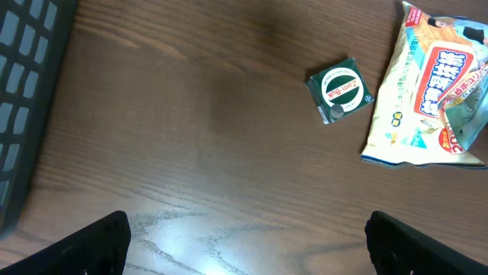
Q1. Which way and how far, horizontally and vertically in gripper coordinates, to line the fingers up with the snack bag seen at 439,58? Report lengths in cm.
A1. Right: 22.8cm, then up: 3.0cm.

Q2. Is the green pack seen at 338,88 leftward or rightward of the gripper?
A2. Right.

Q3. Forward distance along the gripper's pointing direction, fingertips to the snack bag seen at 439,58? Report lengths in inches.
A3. 9.0in.

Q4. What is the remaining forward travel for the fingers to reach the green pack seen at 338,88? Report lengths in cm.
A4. 23.0cm.

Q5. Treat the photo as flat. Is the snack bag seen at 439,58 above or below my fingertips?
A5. Above.

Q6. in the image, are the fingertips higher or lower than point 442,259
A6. Higher.

